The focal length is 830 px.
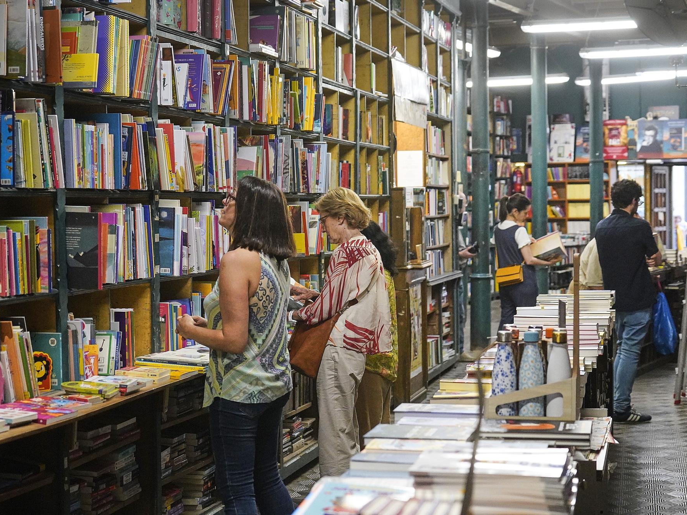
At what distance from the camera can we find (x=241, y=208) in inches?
115

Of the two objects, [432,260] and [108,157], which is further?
[432,260]

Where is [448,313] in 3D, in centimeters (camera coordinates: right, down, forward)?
(110, 59, 868)

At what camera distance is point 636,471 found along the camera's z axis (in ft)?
16.6

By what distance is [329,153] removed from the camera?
569cm

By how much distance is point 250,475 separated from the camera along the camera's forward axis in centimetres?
283

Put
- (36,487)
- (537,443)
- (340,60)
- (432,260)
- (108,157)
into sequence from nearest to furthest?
1. (537,443)
2. (36,487)
3. (108,157)
4. (340,60)
5. (432,260)

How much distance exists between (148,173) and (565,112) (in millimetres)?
14516

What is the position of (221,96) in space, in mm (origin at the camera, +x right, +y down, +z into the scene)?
(-612, -809, 4154)

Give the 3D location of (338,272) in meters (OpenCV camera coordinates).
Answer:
(-0.02, 0.07, 3.76)

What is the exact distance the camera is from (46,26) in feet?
9.66

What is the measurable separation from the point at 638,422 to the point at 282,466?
304 centimetres

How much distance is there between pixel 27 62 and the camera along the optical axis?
9.19 ft

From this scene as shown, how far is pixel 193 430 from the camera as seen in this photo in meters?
3.87

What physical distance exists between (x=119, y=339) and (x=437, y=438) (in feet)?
5.87

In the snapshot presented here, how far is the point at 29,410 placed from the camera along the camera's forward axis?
8.58 ft

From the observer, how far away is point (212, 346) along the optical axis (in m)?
2.81

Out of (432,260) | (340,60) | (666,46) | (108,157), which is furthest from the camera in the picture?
(666,46)

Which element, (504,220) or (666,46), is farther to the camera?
(666,46)

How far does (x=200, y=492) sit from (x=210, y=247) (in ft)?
3.86

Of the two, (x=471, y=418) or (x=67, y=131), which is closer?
(x=471, y=418)

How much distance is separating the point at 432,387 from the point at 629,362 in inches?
77.1

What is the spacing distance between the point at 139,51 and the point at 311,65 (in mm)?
2028
